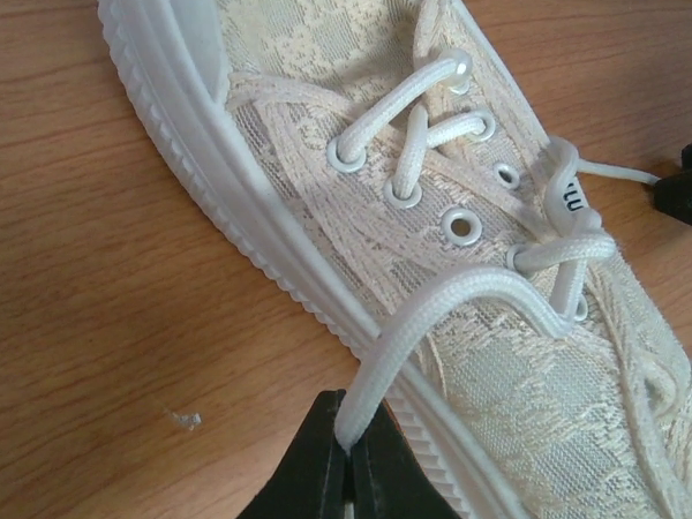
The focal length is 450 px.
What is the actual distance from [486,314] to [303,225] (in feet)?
0.145

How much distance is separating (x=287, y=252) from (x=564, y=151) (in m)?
0.082

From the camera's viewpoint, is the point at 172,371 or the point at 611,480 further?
the point at 172,371

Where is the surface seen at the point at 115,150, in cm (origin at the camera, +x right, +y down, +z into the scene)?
(-6.8, -3.2, 13.2)

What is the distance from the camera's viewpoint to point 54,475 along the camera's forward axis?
0.115 metres

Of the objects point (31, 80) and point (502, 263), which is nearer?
point (502, 263)

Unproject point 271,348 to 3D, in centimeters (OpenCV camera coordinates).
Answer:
(-2.3, 2.7, 13.9)

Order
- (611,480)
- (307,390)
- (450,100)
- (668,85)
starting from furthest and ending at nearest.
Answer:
(668,85), (307,390), (450,100), (611,480)

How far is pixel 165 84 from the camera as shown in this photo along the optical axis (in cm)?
10.3

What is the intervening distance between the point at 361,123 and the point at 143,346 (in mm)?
86

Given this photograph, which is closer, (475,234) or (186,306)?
(475,234)

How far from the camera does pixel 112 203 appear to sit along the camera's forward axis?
5.10 inches

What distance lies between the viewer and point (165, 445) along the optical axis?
12.5 cm

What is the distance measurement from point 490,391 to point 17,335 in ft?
0.392

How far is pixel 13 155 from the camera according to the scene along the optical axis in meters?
0.123

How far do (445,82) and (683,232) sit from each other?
170 mm

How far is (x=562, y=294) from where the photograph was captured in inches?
3.85

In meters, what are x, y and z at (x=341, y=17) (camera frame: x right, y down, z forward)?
(-0.001, -0.067, 0.124)

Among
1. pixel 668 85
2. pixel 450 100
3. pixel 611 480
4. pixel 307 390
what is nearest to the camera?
pixel 611 480

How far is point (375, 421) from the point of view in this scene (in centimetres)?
7.7

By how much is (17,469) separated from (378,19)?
154mm

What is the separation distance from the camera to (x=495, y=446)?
102 mm

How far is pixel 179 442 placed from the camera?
12.6 cm
